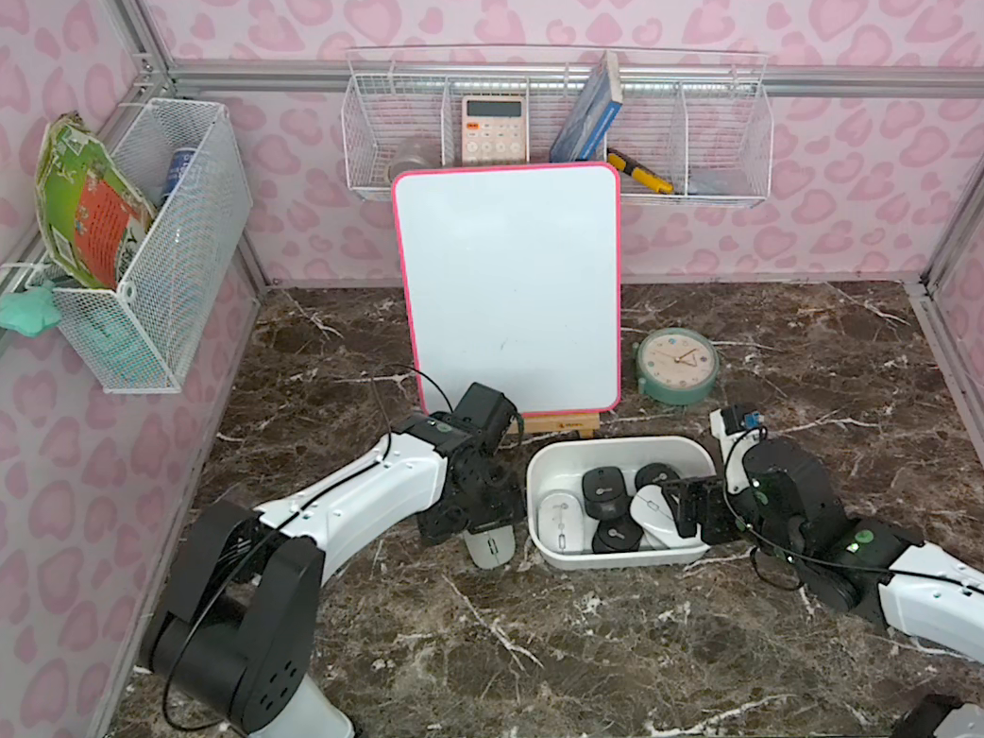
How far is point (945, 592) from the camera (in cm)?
54.3
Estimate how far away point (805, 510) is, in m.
0.627
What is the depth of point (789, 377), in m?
1.101
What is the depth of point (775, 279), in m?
1.251
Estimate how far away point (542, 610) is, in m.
0.876
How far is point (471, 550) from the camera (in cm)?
90.3
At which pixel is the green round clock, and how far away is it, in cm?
(676, 366), 108.3 cm
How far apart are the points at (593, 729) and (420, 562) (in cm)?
29.2
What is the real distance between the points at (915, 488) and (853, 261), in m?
0.438
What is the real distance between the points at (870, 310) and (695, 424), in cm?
39.4
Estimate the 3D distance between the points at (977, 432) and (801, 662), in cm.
47.5
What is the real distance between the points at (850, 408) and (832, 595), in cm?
50.8
